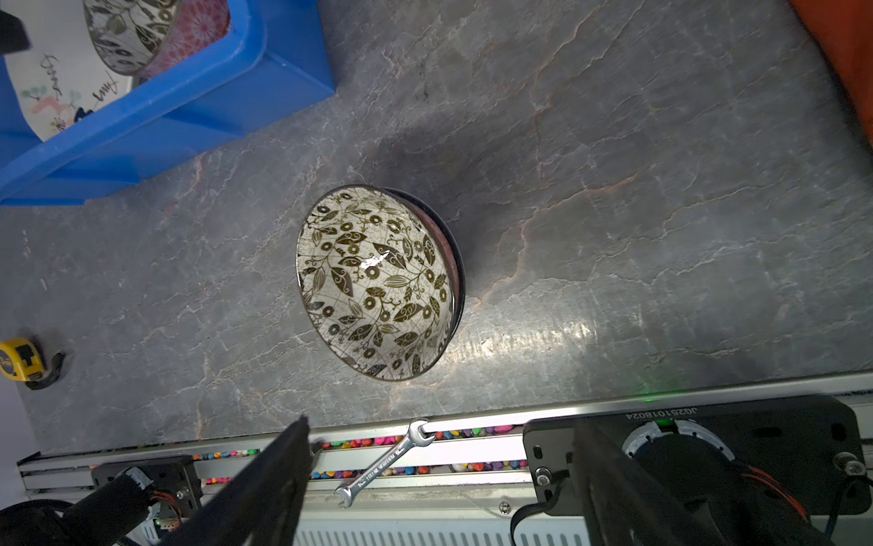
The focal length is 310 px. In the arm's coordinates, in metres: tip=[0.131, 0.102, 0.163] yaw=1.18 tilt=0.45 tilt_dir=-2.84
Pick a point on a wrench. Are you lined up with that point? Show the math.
Wrench: at (383, 465)
Where the gripper would land: (496, 306)
Offset right in the picture: about -0.103 m
Offset up in the picture: about -0.151 m
Picture right, in the arm's axes = (cos(yaw), sin(yaw)) = (cos(1.18), sin(1.18)) = (0.381, 0.925)
Picture up, in the arm's axes = (-sin(yaw), cos(yaw)) = (-0.925, 0.381)
Move = offset right * picture right + offset up * picture up = -0.103 * (0.381, 0.925) + (-0.151) * (-0.925, 0.381) = (0.100, -0.153) m
Target = tip + move = (0.131, 0.102) + (0.100, -0.153) = (0.231, -0.051) m
Length of the move = sqrt(0.100^2 + (-0.153)^2) = 0.183 m
Lined up (within 0.02 m)? 0.183 >= 0.02, so no
